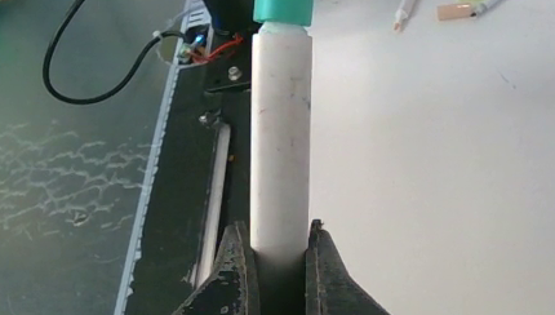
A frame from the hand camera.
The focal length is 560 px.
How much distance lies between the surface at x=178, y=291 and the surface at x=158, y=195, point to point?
~10.0 cm
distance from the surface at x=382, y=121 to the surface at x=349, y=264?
~13.2 cm
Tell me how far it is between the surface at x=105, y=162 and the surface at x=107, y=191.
~3.9 cm
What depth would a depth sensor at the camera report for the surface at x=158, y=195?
~49.5 cm
